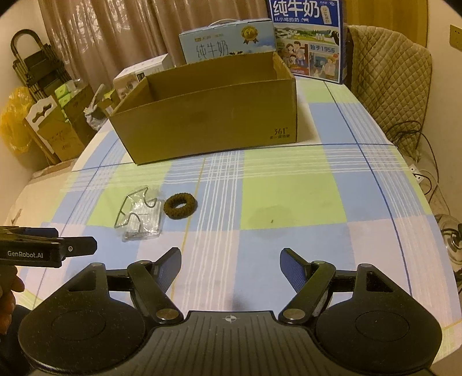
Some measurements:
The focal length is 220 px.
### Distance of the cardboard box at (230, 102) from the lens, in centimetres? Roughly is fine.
32 centimetres

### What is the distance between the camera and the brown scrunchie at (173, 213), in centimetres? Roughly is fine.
31 centimetres

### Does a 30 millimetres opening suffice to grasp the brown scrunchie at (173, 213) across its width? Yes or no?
No

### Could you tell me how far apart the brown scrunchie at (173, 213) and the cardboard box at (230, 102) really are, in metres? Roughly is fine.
0.19 metres

